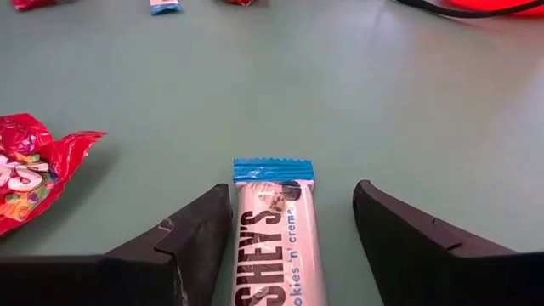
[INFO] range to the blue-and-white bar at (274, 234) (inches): 4
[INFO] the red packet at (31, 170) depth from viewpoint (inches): 4
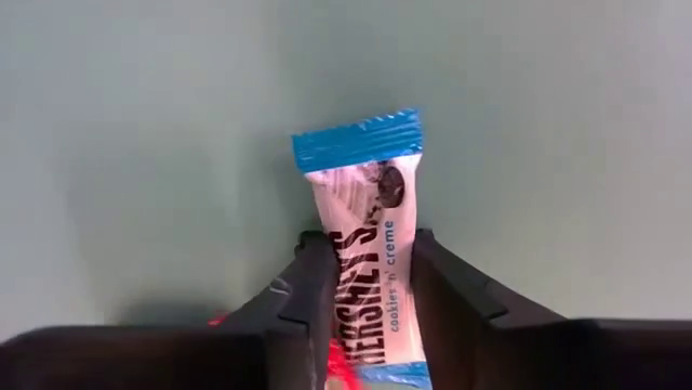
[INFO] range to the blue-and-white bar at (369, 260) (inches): 4
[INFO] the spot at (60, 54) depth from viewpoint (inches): 3
